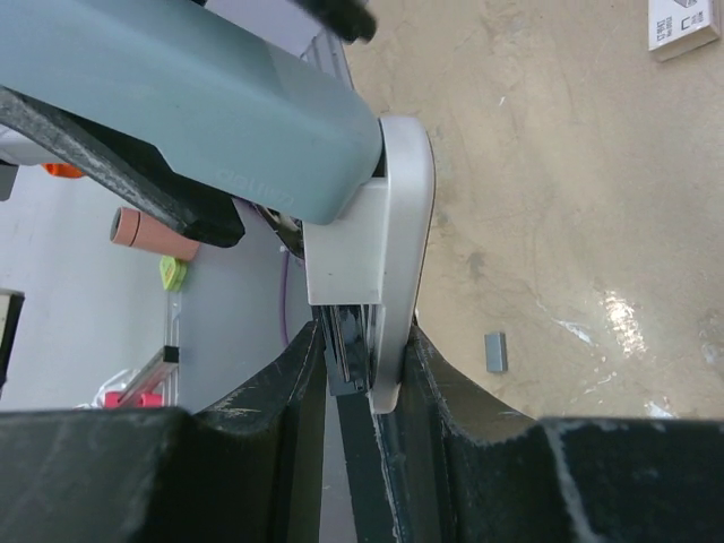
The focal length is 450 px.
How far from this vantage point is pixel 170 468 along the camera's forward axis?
0.115 ft

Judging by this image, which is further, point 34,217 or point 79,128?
point 34,217

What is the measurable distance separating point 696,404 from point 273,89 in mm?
249

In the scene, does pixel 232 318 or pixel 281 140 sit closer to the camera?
pixel 281 140

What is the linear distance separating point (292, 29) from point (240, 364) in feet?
1.517

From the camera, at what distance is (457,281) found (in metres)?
0.352

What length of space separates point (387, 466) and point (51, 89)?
13.47 inches

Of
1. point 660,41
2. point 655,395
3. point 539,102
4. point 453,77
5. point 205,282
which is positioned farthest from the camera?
point 205,282

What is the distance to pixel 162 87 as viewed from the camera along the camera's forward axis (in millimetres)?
75

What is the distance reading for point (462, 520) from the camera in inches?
2.41

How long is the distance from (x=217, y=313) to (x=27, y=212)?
5.002ft

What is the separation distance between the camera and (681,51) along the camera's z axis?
0.844 ft

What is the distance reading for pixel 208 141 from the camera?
0.079 m

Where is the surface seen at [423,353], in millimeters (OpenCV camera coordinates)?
(13, 19, 112)

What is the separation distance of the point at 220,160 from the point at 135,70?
0.75 inches

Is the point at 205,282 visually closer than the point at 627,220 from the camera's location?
No

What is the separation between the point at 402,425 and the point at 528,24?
1.101ft

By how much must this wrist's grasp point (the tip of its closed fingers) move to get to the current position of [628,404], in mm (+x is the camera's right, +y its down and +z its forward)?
(144, 52, 94)

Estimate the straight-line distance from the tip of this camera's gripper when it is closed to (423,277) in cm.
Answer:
23.6

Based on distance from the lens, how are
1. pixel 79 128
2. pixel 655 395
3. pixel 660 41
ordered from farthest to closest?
pixel 660 41
pixel 655 395
pixel 79 128

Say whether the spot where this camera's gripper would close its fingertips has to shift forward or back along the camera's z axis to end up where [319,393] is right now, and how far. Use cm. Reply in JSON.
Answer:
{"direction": "back", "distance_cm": 4.8}

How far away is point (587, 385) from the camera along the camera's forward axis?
0.860ft

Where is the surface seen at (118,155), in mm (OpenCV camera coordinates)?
(-45, -22, 79)

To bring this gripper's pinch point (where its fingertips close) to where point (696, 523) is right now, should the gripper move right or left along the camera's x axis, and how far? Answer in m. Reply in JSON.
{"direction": "right", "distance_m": 0.023}

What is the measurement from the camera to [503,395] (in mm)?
301

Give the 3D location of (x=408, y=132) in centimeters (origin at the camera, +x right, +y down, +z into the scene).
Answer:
(0.8, -3.0, 9.1)

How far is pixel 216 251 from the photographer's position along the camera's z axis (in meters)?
0.725
